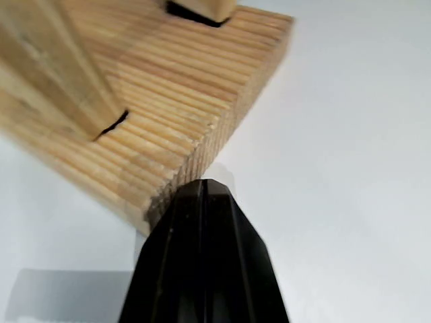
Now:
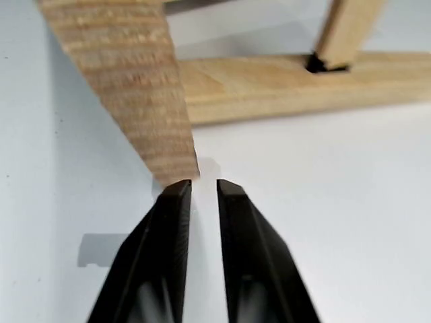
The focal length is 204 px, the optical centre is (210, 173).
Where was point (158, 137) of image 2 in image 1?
moved
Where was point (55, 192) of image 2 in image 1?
out of view
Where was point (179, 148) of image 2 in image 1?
moved
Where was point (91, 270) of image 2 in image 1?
out of view
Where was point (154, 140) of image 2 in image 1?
moved
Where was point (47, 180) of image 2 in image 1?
out of view
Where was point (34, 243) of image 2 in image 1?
out of view
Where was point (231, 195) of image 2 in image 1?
on the gripper
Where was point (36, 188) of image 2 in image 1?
out of view
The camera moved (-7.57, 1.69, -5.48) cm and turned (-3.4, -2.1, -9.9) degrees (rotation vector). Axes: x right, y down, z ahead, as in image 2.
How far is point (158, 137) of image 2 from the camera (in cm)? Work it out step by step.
Match in image 1: it moved, so can't triangulate
Depth ~ 8.3 cm
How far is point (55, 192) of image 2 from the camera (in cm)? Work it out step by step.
Match in image 1: out of view, so can't triangulate
Depth ~ 12.2 cm
